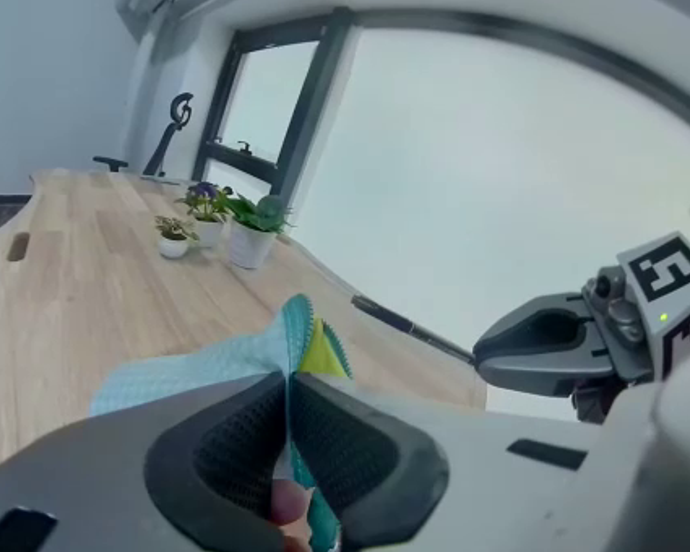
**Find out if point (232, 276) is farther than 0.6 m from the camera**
No

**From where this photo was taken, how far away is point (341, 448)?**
About 0.078 m

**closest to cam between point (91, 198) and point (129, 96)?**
Point (91, 198)

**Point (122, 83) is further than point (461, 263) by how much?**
About 0.313 m

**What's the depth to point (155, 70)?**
About 1.215 m

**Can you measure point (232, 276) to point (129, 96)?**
About 2.161 m

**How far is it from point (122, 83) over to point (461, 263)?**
About 2.893 m

